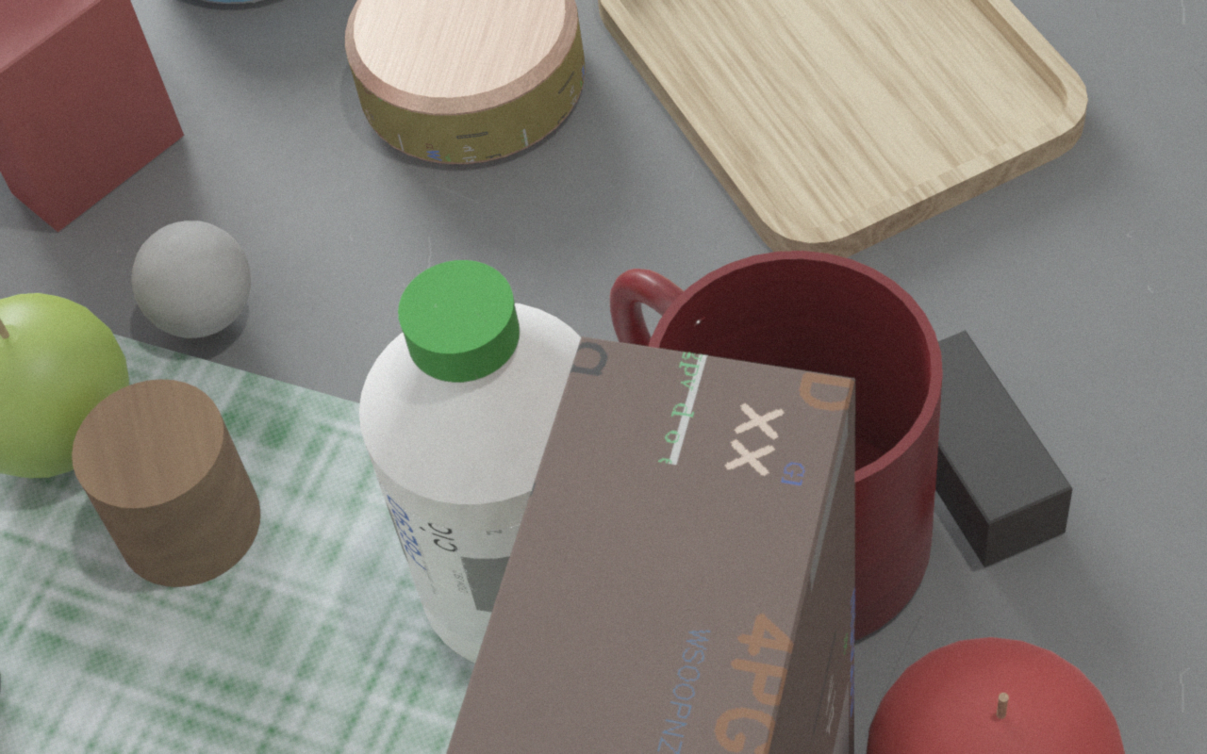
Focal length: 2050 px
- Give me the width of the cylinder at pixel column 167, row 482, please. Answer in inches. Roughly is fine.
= 2
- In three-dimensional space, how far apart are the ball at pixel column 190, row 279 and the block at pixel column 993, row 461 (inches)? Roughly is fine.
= 11
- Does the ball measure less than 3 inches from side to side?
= yes
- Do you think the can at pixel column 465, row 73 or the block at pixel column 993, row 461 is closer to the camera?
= block
